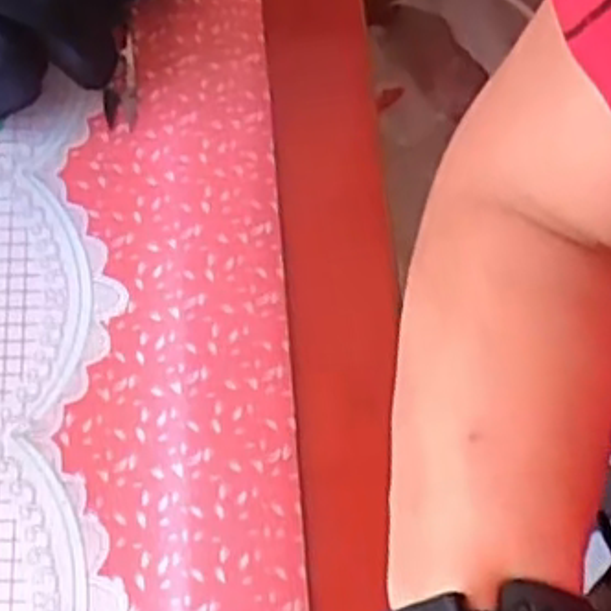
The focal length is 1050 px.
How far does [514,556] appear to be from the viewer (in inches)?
12.56

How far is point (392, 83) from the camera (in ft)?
4.245

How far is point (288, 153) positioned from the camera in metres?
0.670

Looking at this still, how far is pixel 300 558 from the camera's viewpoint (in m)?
0.560

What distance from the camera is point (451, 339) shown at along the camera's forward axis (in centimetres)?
34.8

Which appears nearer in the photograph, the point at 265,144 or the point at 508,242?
the point at 508,242

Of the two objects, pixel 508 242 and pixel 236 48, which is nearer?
pixel 508 242

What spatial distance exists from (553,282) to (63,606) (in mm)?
331

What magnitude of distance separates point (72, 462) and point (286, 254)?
0.590 ft

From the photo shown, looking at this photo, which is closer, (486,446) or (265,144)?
(486,446)

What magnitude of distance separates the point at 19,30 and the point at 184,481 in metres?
0.262

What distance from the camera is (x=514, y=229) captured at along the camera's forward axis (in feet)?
1.146

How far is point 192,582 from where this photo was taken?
0.547 m

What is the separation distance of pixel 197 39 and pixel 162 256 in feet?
0.505

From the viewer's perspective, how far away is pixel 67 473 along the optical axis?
22.48 inches

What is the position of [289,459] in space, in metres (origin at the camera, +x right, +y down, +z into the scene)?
(-0.009, 0.083, 0.579)

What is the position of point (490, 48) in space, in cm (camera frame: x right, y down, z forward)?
(24.3, -34.1, 140.9)

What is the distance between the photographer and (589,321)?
0.338m

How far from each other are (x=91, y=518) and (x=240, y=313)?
14.2cm

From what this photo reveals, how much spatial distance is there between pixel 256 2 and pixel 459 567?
1.573 ft

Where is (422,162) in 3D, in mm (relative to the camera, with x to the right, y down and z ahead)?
(126, -156, 1161)
